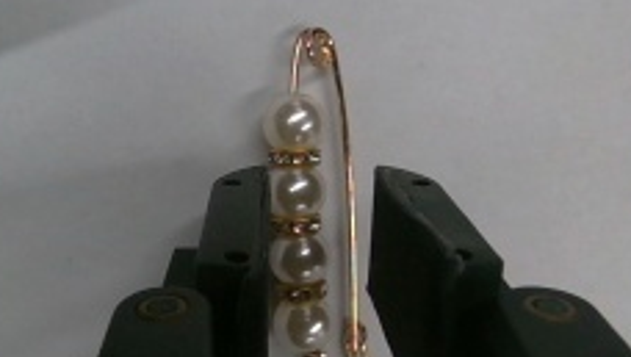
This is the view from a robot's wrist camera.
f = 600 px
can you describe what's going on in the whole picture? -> a gold-toned safety pin with pearl-like beads and sparkly spacers sits upright between two dark gripper jaws. the jaws come in from the lower left and right, and the bottom of the pin runs out of frame. behind it all is a plain light grey surface.
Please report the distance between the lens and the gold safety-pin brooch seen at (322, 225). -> 118mm
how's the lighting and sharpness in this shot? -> dim and a bit soft
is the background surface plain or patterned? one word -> plain
